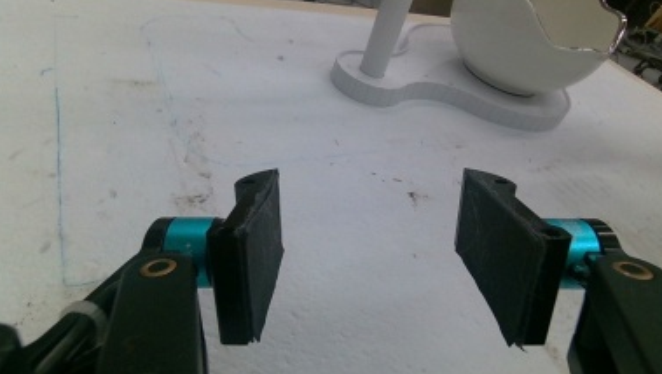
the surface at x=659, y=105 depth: 46.9 cm
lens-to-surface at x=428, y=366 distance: 15.0 cm
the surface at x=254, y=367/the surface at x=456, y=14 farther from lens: The surface at x=456, y=14
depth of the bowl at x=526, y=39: 27.9 cm
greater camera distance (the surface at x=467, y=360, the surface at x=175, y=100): The surface at x=175, y=100
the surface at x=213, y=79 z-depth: 25.4 cm
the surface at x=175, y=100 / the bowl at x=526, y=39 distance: 25.0 cm
